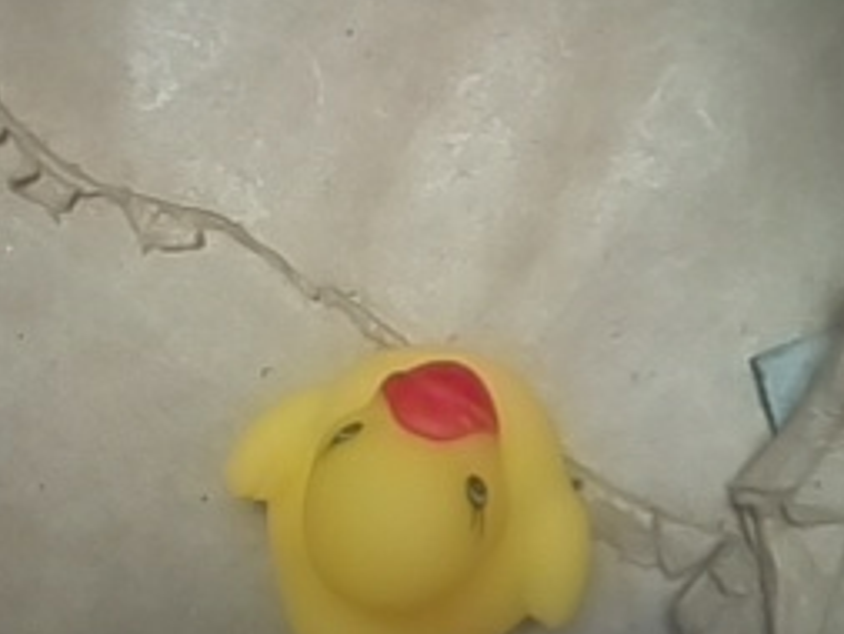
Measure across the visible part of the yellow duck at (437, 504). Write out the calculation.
True size ~ 3.0 cm
Opposite edges: (277, 577), (559, 449)
Size in the image = sqrt((559 - 277)**2 + (577 - 449)**2) = 310 px
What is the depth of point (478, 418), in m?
0.096
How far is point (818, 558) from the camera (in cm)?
11.7
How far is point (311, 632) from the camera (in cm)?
10.7
